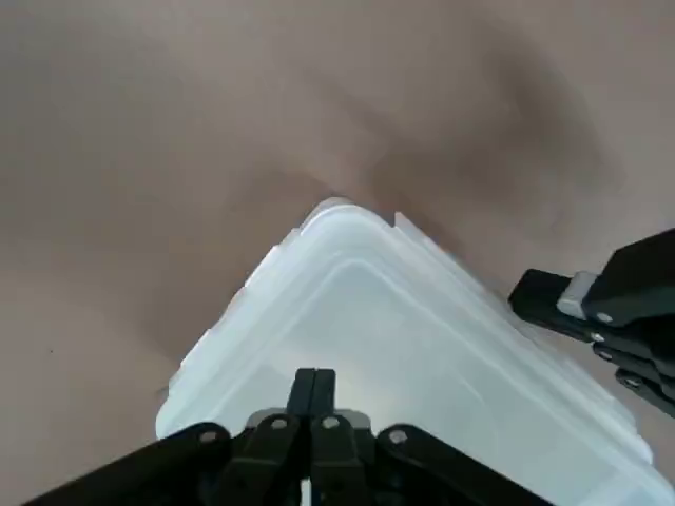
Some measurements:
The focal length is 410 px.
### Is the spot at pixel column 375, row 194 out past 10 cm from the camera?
yes

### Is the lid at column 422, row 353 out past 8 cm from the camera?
yes

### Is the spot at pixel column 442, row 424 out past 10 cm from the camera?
yes

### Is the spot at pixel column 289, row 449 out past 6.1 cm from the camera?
yes

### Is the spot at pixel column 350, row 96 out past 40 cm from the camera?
no

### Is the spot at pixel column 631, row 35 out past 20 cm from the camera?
yes

